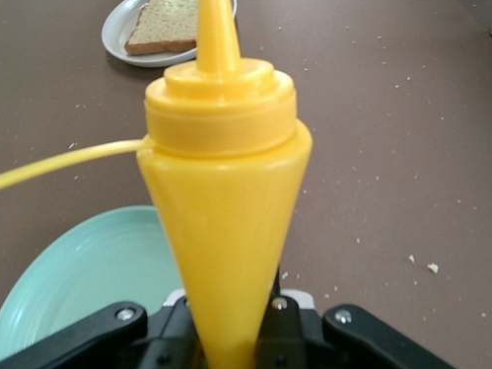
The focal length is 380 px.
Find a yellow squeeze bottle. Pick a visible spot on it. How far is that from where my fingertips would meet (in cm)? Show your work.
Where the fingertips would meet: pixel (248, 276), depth ≈ 16.4 cm
Yellow squeeze bottle: pixel (224, 160), depth ≈ 8.6 cm
Forward = object depth - fingertip depth = 8.6 - 16.4 = -7.8 cm
Right of the fingertips ≈ 0.0 cm
Down from the fingertips ≈ -5.5 cm
Total distance = √(forward² + right² + down²) = √((-7.8)² + 0.0² + (-5.5)²) = 9.5 cm
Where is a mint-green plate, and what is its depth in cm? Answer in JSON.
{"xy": [114, 258], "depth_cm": 35.1}
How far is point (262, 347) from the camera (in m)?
0.090
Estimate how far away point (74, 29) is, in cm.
60.3
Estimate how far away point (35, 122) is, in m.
0.484
